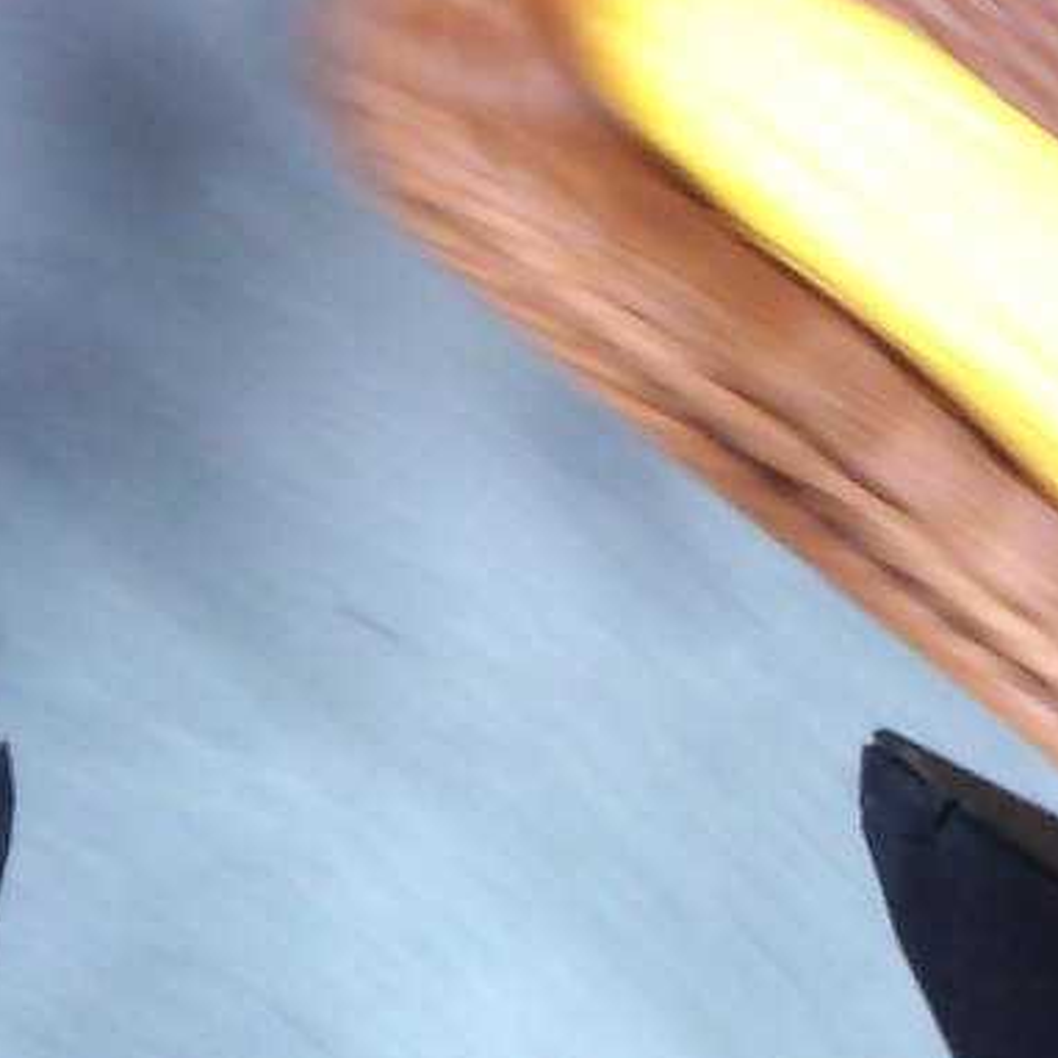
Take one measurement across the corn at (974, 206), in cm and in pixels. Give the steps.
Actual size ~ 4.6 cm
Opposite edges: (880, 336), (1035, 124)
Size in pixels = sqrt((1035 - 880)**2 + (336 - 124)**2) = 263 px
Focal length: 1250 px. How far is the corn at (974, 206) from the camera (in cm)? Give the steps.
Distance = focal length * actual size / size in pixels = 1250 * 4.6 / 263 = 21.9 cm
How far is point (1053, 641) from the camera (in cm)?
20.3
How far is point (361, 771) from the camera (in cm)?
29.8
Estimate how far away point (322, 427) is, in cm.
30.6
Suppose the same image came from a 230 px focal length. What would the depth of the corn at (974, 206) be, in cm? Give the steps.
Distance = focal length * actual size / size in pixels = 230 * 4.6 / 263 = 4.0 cm
